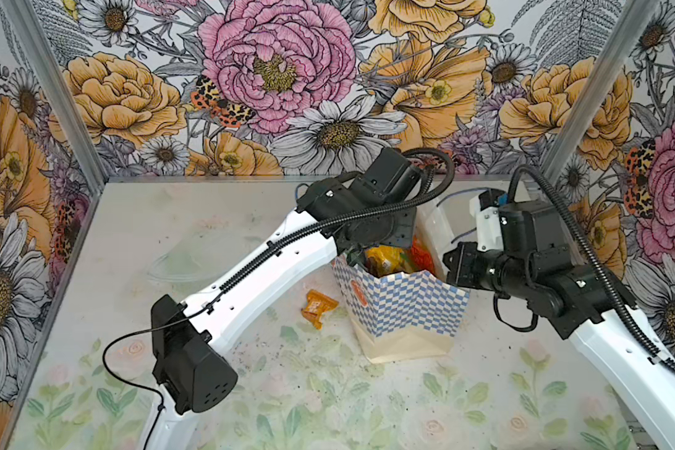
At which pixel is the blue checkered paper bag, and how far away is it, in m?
(407, 316), 0.831 m
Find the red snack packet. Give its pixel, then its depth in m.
(421, 257), 0.918 m
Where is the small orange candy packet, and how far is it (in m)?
(318, 303), 0.979 m
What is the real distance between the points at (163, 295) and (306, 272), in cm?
16.2
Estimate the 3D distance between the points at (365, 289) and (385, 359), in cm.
22.7
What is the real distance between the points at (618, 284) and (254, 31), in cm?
78.2
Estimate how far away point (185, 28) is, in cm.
95.4
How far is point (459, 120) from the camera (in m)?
1.141
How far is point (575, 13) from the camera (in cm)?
94.6
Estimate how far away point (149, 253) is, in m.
1.076
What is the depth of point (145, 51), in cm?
98.6
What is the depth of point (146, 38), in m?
0.968
